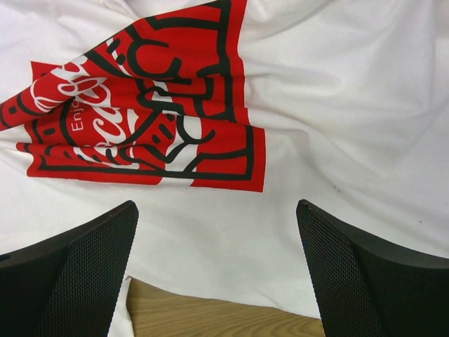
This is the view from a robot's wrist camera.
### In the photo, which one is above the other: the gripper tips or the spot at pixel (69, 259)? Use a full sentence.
The gripper tips appear above the spot at pixel (69, 259) in the photo.

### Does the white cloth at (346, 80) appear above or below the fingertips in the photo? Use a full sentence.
The white cloth at (346, 80) appears above the fingertips in the photo.

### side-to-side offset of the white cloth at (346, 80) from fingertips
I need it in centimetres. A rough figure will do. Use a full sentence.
The arm's lateral step to align the jaws with the white cloth is 10 cm to the right.

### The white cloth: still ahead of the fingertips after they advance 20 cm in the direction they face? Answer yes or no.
No

